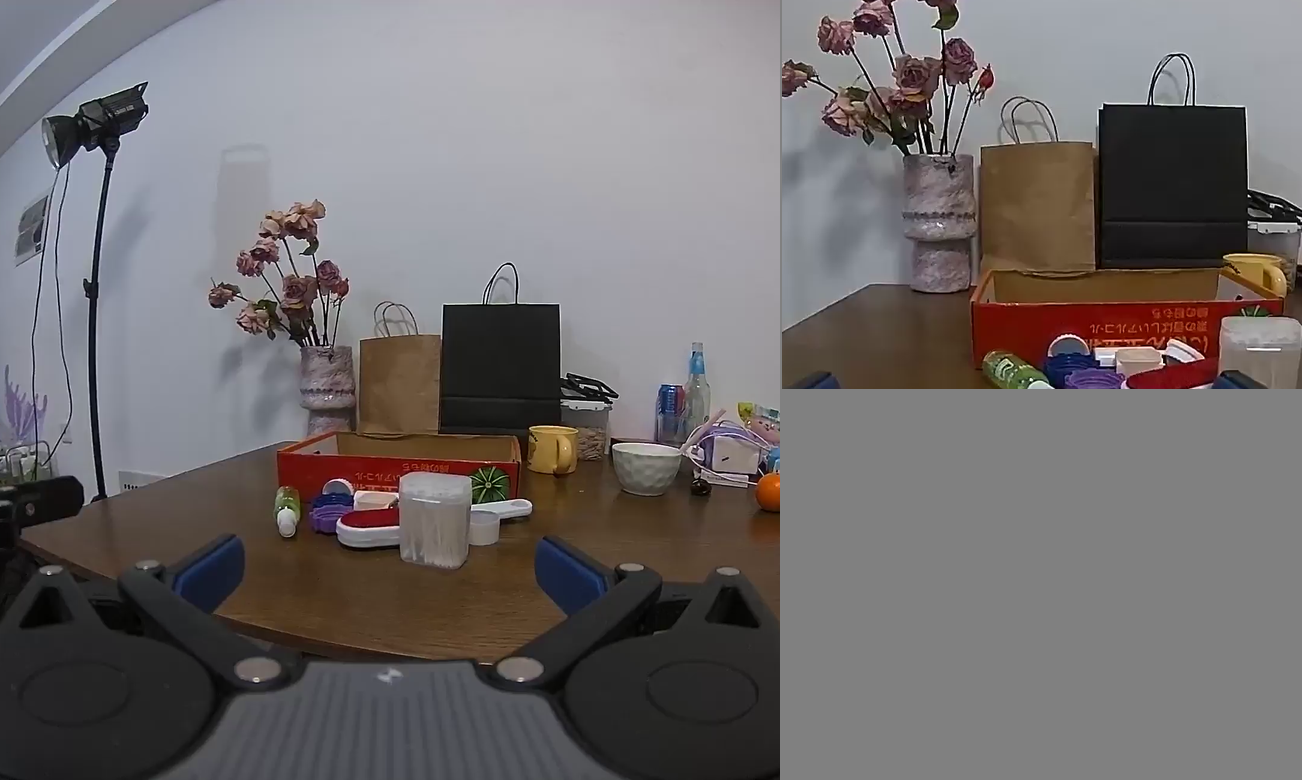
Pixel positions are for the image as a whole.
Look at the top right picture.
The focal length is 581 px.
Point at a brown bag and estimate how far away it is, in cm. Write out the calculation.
Pixel: (1035, 212)
Edges: (979, 184), (1093, 184)
Span in pixels = 1093 − 979 = 114 px
True span ≈ 20.8 cm
Distance = focal length × true span / span in pixels = 581 × 20.8 / 114 = 106.0 cm
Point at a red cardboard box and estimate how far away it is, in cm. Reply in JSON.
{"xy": [1107, 329], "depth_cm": 56.9}
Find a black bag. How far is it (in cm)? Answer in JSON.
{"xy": [1174, 185], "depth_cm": 94.9}
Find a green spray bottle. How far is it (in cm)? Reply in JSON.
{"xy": [1021, 382], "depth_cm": 47.7}
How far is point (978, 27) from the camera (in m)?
1.06
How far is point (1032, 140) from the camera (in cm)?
106.7
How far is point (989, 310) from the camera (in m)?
0.57
